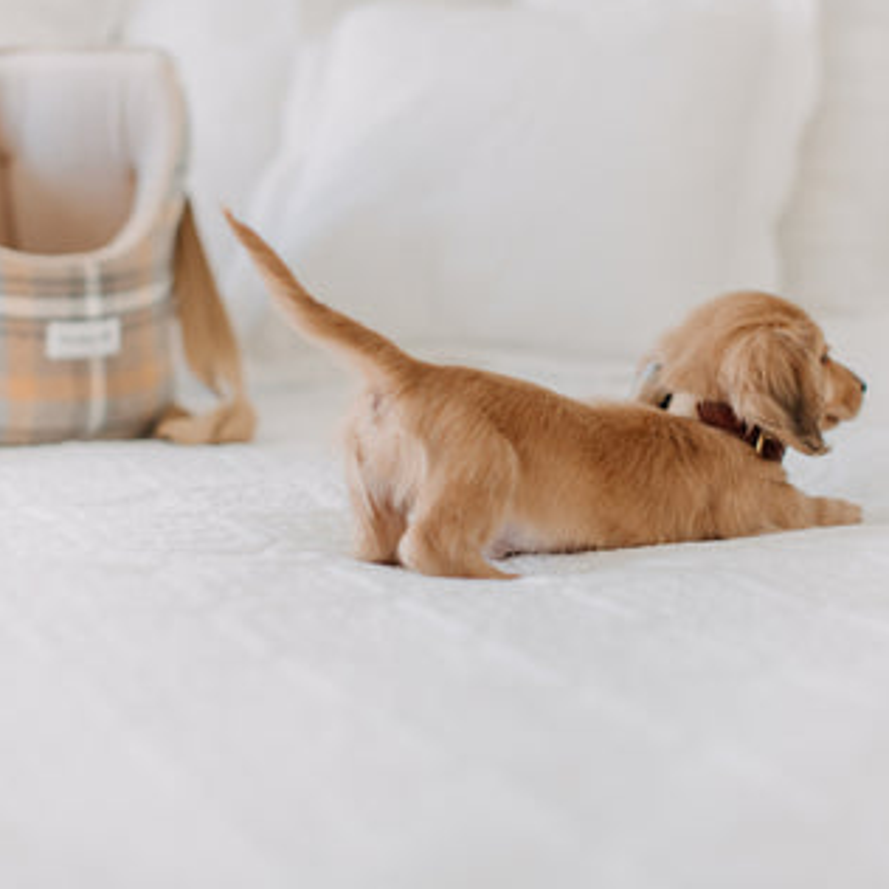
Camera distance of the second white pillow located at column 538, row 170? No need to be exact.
~158 cm
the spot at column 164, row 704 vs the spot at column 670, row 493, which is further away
the spot at column 670, row 493
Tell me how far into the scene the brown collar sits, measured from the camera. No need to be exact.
~115 cm
